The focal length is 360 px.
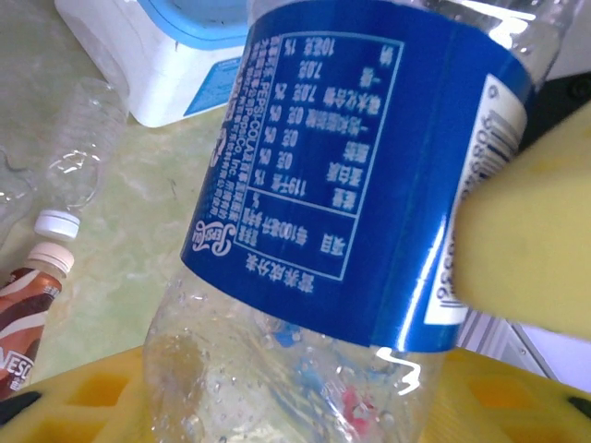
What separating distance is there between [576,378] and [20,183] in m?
0.892

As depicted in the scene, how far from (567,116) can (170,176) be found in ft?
1.272

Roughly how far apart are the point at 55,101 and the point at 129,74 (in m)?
0.087

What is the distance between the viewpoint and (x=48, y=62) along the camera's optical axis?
0.390 metres

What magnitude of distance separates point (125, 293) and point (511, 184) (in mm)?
364

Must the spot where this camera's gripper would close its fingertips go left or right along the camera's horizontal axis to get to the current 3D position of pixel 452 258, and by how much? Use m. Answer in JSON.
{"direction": "right", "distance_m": 0.021}

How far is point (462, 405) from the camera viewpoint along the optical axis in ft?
0.202

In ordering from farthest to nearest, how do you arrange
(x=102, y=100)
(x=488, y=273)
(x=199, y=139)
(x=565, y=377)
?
(x=565, y=377)
(x=199, y=139)
(x=102, y=100)
(x=488, y=273)

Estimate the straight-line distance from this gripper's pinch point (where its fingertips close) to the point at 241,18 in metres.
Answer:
0.296

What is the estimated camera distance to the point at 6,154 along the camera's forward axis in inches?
13.22

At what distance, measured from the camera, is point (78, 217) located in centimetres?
33.2

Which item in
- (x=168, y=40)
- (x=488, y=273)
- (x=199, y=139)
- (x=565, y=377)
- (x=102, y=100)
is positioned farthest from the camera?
(x=565, y=377)

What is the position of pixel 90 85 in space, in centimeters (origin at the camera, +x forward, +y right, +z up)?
(38.8, -22.1, 14.7)

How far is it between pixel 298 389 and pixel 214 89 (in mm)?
413

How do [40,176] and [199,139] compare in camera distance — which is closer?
[40,176]

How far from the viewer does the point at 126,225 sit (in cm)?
37.1

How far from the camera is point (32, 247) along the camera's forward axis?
318mm

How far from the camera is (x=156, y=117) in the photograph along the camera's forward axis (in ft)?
1.328

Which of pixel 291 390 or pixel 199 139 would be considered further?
pixel 199 139

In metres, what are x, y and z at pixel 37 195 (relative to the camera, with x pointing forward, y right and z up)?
(0.319, -0.229, 0.023)

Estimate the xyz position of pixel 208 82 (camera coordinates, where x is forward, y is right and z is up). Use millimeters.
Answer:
(390, -94, 150)

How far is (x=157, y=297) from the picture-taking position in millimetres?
361

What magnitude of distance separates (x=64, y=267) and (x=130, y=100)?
0.647 feet

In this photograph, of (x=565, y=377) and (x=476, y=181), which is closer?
(x=476, y=181)

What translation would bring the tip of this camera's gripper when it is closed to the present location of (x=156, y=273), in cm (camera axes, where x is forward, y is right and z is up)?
(27.4, -14.3, -2.4)

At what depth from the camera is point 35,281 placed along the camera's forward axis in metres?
0.280

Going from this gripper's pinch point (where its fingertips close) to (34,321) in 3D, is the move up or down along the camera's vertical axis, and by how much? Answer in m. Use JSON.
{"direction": "down", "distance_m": 0.045}
